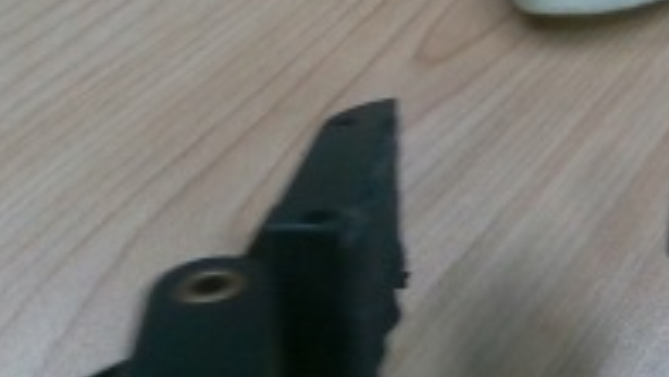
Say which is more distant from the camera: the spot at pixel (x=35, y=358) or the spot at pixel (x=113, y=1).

spot at pixel (x=113, y=1)

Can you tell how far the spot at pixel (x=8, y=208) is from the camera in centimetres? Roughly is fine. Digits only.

13

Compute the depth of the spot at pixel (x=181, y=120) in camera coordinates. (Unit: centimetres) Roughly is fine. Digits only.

14

